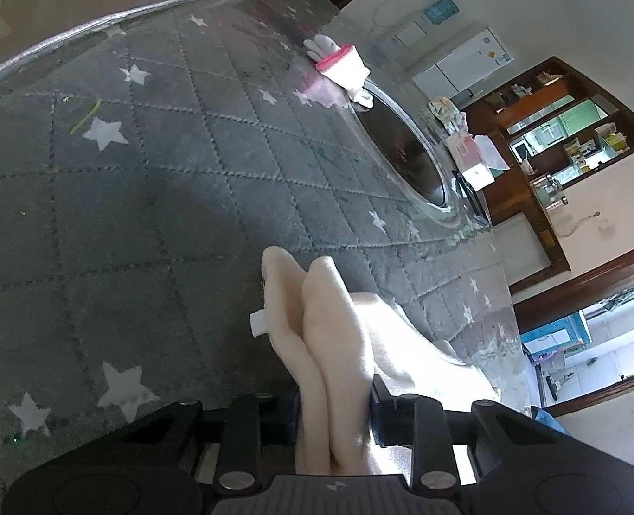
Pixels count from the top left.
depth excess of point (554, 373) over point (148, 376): 2993 mm
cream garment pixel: (331, 343)
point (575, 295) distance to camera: 1848 mm
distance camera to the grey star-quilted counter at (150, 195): 161 mm
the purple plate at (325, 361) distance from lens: Not in the image
